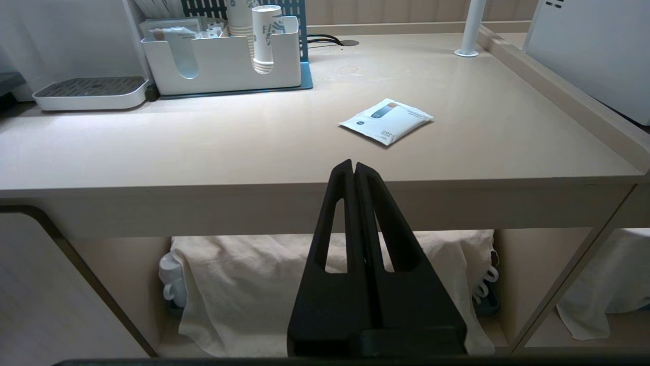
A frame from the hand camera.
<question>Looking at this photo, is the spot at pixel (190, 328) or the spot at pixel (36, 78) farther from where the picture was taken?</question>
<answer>spot at pixel (190, 328)</answer>
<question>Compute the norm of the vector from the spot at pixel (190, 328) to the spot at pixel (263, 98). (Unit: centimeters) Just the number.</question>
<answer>54.7</answer>
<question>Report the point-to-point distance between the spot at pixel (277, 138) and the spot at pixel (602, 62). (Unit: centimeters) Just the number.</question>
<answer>54.5</answer>
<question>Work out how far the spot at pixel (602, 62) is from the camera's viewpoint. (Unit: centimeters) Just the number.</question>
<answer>53.8</answer>
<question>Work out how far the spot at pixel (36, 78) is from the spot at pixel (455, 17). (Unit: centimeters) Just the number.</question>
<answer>101.1</answer>
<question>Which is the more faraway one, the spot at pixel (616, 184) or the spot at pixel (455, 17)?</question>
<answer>spot at pixel (455, 17)</answer>
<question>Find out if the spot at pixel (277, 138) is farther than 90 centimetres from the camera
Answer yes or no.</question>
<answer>No.</answer>
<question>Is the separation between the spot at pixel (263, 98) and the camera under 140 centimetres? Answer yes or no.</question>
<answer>Yes.</answer>
